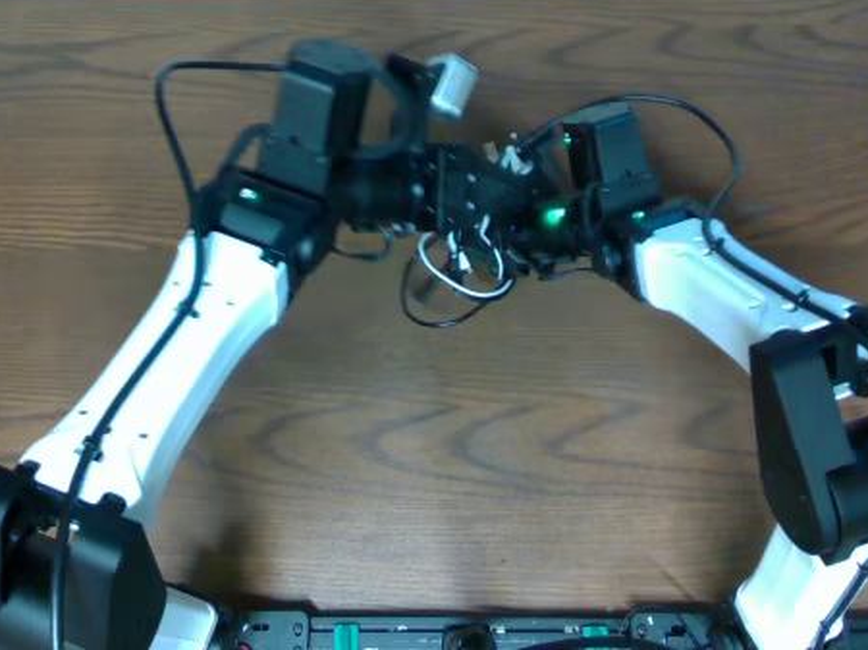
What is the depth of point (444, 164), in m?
0.611
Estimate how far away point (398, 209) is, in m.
0.631
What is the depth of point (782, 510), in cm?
51.7
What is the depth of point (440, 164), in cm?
61.6
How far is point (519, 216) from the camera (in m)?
0.797
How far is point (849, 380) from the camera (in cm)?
51.7
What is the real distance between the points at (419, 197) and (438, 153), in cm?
3.5
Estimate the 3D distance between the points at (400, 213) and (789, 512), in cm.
31.7
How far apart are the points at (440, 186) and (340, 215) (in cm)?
8.2
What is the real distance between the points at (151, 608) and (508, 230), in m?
0.448
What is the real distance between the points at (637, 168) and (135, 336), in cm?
42.9
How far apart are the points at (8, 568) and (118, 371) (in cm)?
11.5
